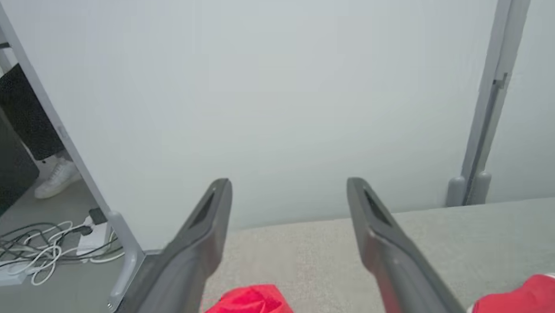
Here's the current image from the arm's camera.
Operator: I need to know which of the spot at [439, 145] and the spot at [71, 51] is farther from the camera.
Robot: spot at [439, 145]
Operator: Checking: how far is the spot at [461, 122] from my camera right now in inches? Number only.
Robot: 24.7
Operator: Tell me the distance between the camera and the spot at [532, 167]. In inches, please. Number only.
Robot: 27.1
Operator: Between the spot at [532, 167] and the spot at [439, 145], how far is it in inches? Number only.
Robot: 10.9
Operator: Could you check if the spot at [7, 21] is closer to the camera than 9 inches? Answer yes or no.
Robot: No.
